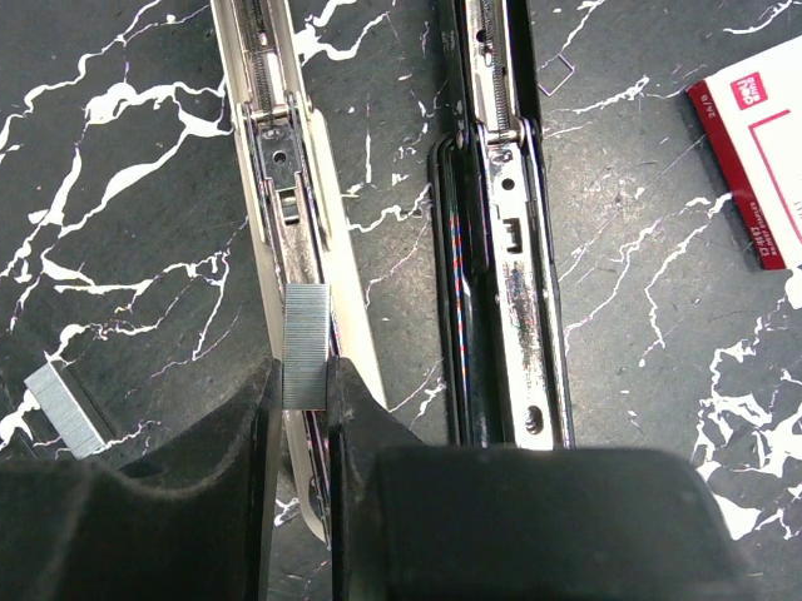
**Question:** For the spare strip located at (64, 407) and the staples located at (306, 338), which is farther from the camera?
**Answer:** the spare strip

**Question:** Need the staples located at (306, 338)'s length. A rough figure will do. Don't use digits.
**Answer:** three centimetres

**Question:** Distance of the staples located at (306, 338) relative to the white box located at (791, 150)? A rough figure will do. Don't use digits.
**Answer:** seventeen centimetres

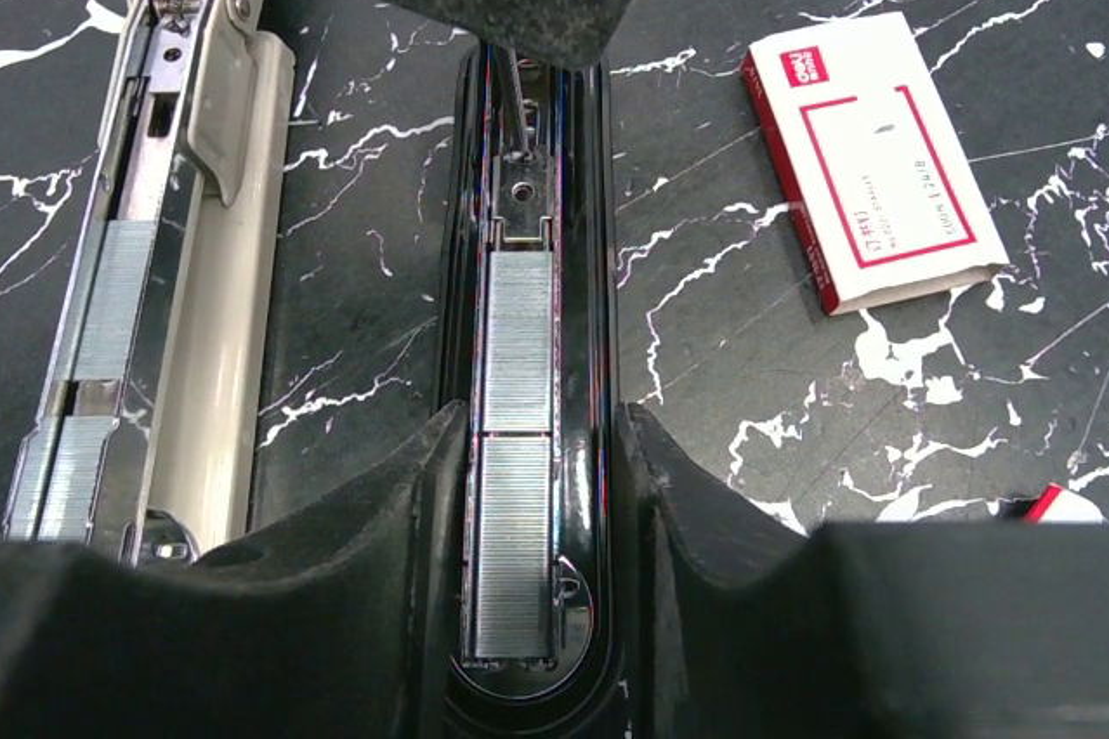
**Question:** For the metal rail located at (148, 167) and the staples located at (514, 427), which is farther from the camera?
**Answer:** the metal rail

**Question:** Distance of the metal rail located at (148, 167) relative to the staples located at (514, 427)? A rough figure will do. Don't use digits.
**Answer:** ten centimetres

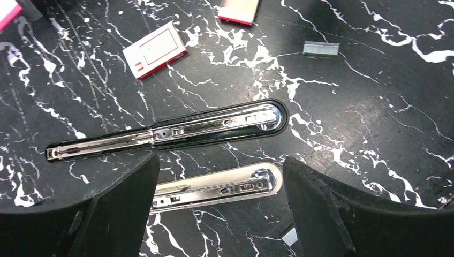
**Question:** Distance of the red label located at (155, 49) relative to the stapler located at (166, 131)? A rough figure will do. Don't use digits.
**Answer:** ten centimetres

